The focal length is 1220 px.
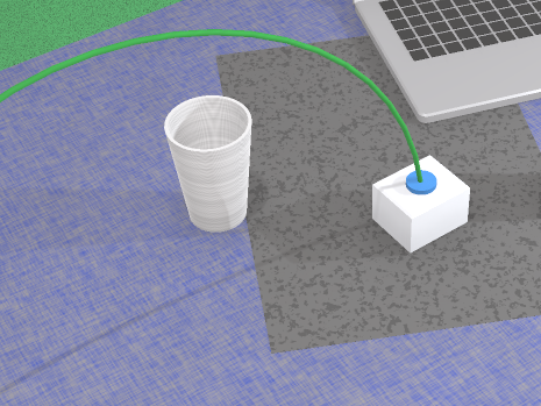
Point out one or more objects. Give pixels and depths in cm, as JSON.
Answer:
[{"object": "cup", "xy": [212, 169], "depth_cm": 104.5}]

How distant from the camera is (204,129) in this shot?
43.30 inches

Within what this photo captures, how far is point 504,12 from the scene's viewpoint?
4.297ft

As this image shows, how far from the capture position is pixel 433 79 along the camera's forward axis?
1.234 m

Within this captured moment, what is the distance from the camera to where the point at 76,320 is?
1.040m

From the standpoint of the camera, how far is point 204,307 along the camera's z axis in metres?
1.043

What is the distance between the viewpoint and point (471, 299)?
1.034 meters

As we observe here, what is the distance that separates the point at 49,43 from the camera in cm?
277.1

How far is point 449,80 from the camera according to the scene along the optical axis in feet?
4.040
